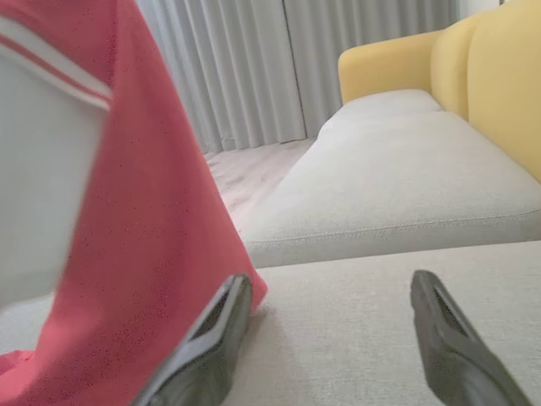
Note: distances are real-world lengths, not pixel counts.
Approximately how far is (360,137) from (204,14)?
3.123 m

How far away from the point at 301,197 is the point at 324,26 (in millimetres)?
3233

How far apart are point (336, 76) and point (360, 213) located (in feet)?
10.782

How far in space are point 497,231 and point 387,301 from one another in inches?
13.15

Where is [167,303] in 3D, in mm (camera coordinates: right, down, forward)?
(-67, 66, 266)

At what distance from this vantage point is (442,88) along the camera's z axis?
6.364 ft

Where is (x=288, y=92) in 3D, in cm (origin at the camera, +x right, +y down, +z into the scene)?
(17.7, -101.7, 385.7)

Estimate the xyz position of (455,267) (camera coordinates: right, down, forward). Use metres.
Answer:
(0.182, 0.062, 0.367)

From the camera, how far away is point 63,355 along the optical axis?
244 millimetres

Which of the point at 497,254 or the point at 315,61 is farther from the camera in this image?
the point at 315,61

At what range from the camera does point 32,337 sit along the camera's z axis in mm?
436

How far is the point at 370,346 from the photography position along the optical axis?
0.904ft

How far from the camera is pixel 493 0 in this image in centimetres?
210.4

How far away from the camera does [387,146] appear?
0.988 metres

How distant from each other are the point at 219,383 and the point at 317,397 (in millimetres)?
187

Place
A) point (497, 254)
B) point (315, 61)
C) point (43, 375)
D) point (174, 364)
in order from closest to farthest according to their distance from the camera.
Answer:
point (174, 364), point (43, 375), point (497, 254), point (315, 61)

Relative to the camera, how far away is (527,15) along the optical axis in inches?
31.70

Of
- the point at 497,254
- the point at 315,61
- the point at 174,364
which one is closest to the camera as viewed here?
the point at 174,364

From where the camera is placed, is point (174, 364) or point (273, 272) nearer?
point (174, 364)

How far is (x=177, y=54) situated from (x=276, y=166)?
1740 mm

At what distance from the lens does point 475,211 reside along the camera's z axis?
0.581m

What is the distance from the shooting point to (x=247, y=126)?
4056 mm

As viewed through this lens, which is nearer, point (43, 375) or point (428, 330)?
point (428, 330)
